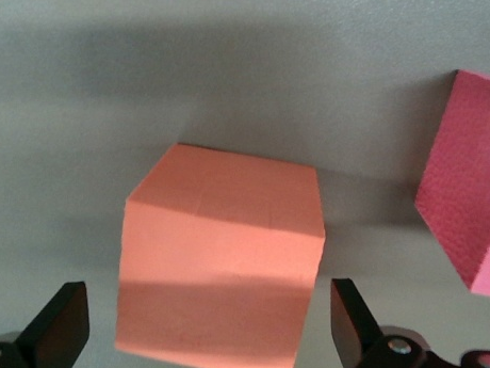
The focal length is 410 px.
<question>Looking at the picture, what's the actual width of the orange block at (224, 241)? Use metres. Just the number.</question>
<answer>0.060</answer>
<question>What's the camera's distance to the orange block at (224, 241)? Use metres. Just the number.</question>
<answer>0.124</answer>
